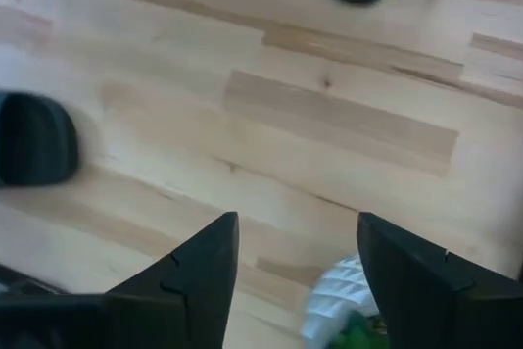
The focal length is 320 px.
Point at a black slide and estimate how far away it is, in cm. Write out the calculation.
Position in the image: (21, 152)
Edges: (21, 93), (21, 185)
Apparent size = 185 − 93 = 92 px
Actual size ≈ 9.4 cm
Depth = focal length × actual size / apparent size = 320 × 9.4 / 92 = 32.7 cm
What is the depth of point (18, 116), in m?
0.32
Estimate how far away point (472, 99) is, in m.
0.28
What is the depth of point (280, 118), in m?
0.30
